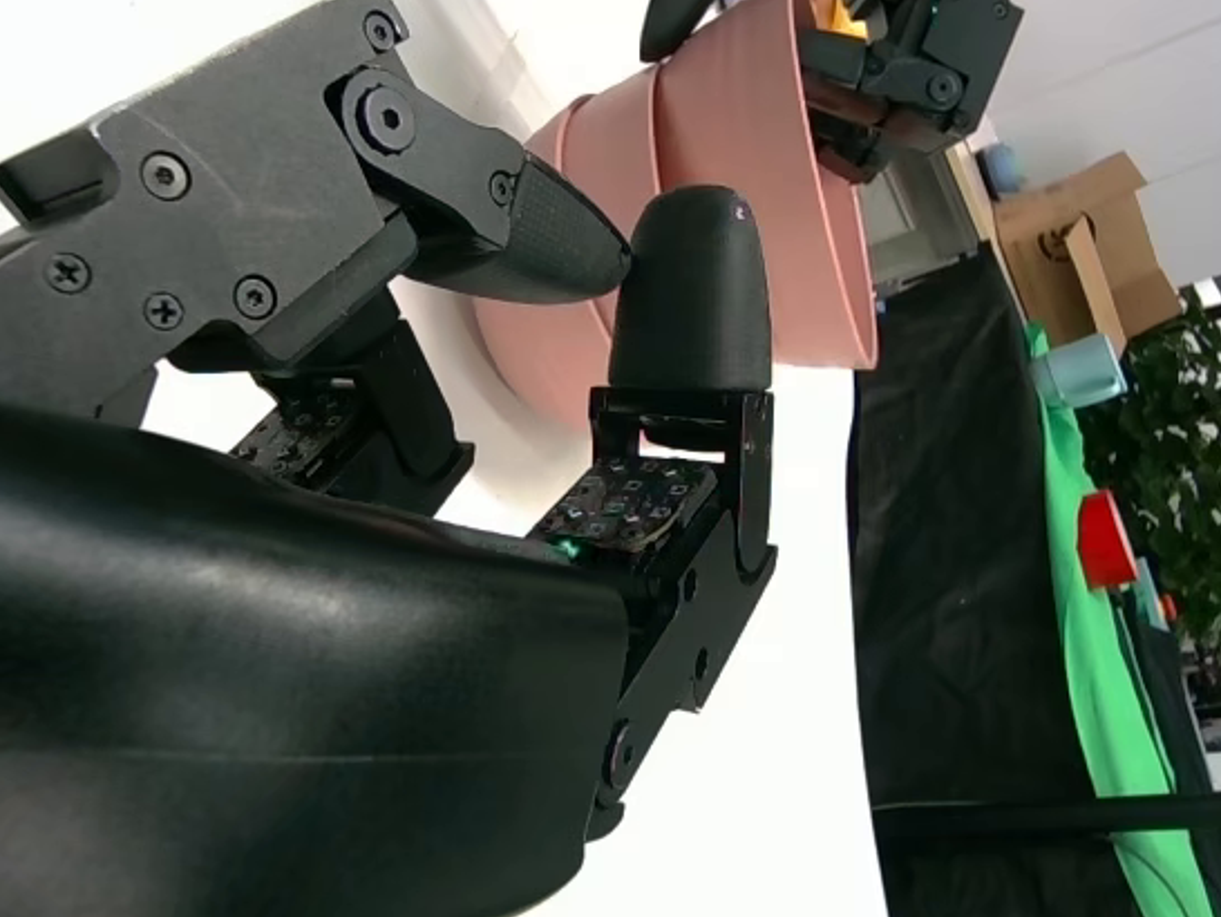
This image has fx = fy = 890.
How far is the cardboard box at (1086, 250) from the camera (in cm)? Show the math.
Physical size ≈ 38.6 cm
Opposite edges: (1059, 183), (1124, 344)
Size in pixels = √((1124 − 1059)² + (344 − 183)²) = 174 px
Depth = focal length × physical size ÷ size in pixels = 890 × 38.6 ÷ 174 = 197.4 cm
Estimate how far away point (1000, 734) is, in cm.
78.9
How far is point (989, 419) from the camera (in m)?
0.971
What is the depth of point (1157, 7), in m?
1.907
